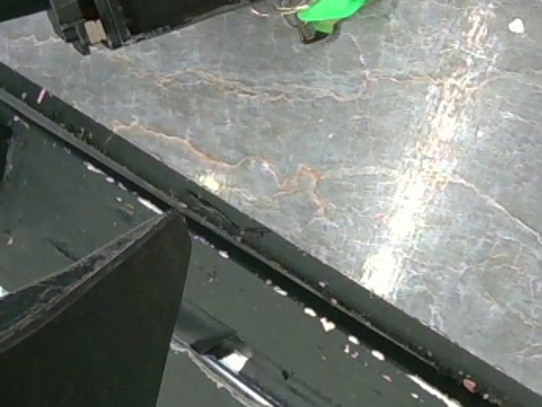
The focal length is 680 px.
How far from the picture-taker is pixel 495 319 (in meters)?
0.31

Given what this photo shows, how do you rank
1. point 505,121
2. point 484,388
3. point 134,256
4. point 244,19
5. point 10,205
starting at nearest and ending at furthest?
point 134,256
point 505,121
point 484,388
point 244,19
point 10,205

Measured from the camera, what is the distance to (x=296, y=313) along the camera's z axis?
1.230 feet

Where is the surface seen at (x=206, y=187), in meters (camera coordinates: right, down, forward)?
(-0.035, -0.010, 0.401)

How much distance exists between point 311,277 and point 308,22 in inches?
5.31

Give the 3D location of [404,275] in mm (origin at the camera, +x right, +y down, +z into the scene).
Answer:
(67, 36, 336)

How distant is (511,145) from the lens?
29.7 cm

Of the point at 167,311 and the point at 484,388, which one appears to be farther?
the point at 484,388

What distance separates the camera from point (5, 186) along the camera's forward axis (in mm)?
495

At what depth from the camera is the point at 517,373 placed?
308mm

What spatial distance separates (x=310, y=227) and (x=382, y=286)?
51 millimetres

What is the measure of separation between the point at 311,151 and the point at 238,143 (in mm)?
48

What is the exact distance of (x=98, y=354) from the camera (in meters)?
0.11

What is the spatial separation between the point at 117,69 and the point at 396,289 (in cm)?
22.1

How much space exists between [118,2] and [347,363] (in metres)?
0.21

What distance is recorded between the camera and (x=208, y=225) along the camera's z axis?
0.41 m

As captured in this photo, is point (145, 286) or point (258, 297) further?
point (258, 297)

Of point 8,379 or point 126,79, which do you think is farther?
point 126,79

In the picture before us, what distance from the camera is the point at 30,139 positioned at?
480mm

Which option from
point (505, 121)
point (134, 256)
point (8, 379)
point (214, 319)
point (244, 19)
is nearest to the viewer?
point (8, 379)

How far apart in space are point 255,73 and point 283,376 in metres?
0.17

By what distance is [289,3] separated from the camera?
13.81 inches

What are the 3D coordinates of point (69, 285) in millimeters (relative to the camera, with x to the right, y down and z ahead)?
(-30, 12, 110)
